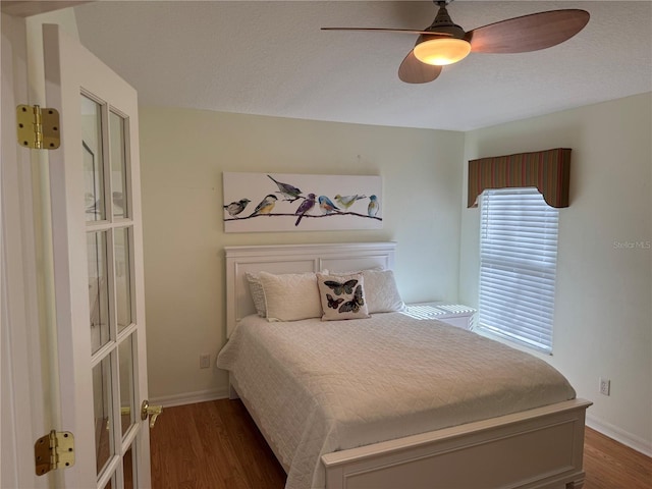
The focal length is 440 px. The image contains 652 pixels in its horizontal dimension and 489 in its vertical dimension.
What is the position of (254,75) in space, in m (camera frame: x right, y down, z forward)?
(-0.41, -0.97, 2.50)

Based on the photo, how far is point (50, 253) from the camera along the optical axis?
3.34 ft

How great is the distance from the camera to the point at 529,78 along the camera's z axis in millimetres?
2553

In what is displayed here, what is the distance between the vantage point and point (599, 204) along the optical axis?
3.06 m

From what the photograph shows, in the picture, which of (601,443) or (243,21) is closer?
(243,21)

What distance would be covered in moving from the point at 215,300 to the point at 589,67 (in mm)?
2929

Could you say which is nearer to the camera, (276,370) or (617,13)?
(617,13)

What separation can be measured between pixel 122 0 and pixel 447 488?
2.44 m

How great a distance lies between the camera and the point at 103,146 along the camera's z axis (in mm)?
1209

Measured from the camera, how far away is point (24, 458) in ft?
3.02

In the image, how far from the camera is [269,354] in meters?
2.66

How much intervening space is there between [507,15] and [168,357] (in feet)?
10.3

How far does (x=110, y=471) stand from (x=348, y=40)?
1874 mm

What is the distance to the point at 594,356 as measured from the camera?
3125 mm

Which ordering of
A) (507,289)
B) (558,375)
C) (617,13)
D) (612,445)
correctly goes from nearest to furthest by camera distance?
(617,13)
(558,375)
(612,445)
(507,289)

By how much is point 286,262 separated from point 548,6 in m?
2.51

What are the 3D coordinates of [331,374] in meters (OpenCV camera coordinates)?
(0.03, 0.65, 2.17)

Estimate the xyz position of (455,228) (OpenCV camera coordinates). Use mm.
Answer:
(1309, -159, 4387)

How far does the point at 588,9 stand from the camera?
1.68m

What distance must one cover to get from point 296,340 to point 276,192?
1380mm

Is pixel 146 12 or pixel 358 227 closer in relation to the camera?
pixel 146 12

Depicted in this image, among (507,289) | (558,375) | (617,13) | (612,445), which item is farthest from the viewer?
(507,289)

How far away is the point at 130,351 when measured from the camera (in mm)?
1432
